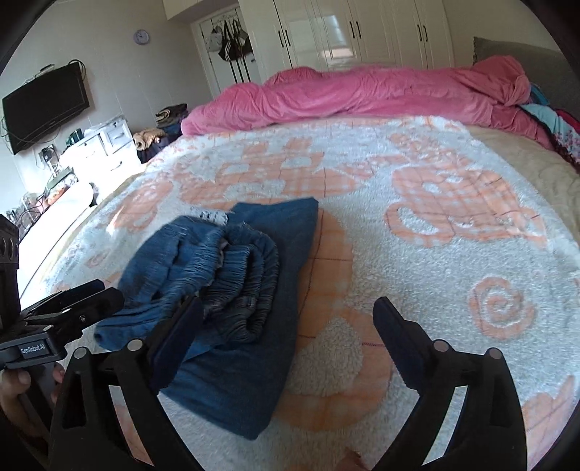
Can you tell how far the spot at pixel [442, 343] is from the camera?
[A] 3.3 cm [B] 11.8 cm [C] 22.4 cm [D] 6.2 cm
[D]
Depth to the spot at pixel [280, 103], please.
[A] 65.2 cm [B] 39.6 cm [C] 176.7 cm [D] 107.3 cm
[A]
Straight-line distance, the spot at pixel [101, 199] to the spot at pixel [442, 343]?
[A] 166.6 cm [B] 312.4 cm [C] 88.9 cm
[A]
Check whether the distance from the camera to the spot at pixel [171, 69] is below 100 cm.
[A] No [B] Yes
[A]
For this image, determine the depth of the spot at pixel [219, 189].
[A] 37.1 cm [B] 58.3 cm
[A]
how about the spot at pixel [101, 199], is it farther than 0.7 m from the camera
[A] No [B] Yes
[B]
